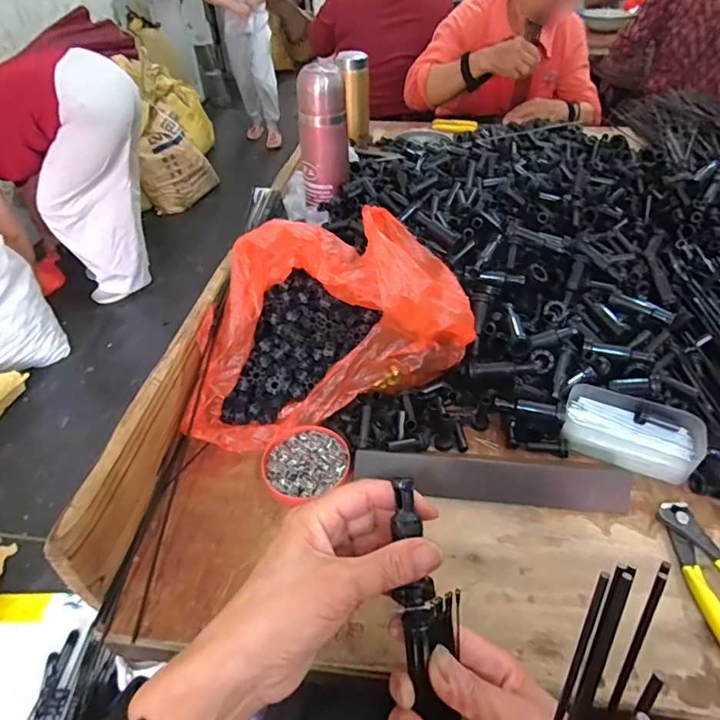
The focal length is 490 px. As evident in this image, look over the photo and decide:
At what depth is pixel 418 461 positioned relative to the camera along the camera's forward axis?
449 millimetres

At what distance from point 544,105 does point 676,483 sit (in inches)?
40.19

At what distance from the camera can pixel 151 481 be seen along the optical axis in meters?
0.431

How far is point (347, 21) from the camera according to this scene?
1.648m

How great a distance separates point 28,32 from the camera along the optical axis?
2159 millimetres

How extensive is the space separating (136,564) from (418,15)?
1856 millimetres

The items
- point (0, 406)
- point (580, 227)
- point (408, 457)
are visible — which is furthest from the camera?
point (0, 406)

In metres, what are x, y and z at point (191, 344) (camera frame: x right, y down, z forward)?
(-0.170, -0.016, 0.493)

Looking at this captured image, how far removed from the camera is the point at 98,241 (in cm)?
183.5

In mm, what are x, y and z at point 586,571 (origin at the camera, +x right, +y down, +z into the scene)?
(182, 170, 392)

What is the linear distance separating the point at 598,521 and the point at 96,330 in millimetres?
1958

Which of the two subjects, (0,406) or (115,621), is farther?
(0,406)

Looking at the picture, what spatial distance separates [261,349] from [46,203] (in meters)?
1.607

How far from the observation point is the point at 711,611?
1.181 feet

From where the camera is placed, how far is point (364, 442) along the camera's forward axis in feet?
1.506

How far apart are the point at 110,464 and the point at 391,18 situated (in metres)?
1.796

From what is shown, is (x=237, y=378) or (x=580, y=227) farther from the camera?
(x=580, y=227)

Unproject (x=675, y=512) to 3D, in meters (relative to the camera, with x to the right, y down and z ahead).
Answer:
(0.270, 0.131, 0.418)

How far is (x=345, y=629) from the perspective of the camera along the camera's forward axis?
36.1 centimetres

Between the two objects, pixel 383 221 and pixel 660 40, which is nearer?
pixel 383 221

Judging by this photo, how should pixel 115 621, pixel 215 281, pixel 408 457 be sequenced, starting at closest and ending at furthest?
pixel 115 621, pixel 408 457, pixel 215 281

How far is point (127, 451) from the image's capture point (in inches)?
15.33

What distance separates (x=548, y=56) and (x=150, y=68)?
1927 millimetres
